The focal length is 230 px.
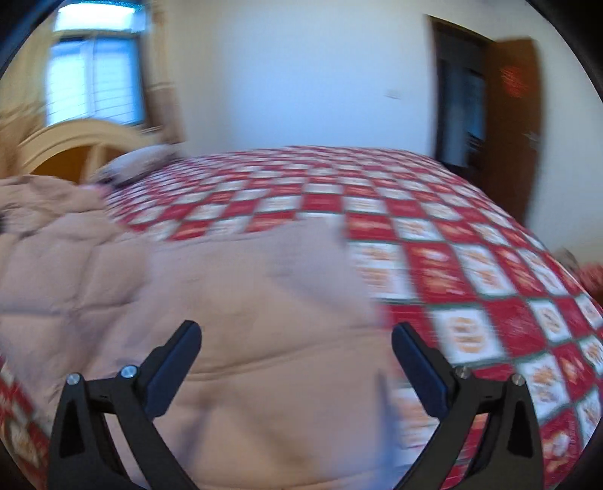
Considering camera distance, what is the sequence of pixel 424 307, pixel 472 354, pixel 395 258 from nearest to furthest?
pixel 472 354 → pixel 424 307 → pixel 395 258

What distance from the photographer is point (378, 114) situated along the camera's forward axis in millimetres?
1763

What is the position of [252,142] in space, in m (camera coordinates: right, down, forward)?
(-0.410, -1.097, 2.008)

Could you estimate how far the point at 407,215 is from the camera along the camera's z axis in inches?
17.97

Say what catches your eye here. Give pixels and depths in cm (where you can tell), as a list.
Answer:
- white wall [302, 75]: 161.5 cm
- bed [415, 211]: 47.1 cm
- coat [211, 309]
- brown door [516, 124]

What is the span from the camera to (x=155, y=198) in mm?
684

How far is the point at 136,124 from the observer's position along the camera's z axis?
1364 millimetres

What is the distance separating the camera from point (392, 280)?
0.297m

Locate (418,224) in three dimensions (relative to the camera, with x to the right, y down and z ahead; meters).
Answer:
(0.251, -0.066, 0.422)

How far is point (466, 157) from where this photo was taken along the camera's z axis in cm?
304.8

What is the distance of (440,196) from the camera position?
0.544 meters

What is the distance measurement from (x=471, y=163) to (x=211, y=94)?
4110 millimetres

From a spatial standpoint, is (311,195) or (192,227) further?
(311,195)

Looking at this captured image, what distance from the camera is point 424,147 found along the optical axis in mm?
1879

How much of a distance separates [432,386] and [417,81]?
2492 mm

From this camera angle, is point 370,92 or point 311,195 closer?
point 311,195

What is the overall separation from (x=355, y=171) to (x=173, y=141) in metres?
1.742

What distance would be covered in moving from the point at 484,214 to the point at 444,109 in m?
3.786
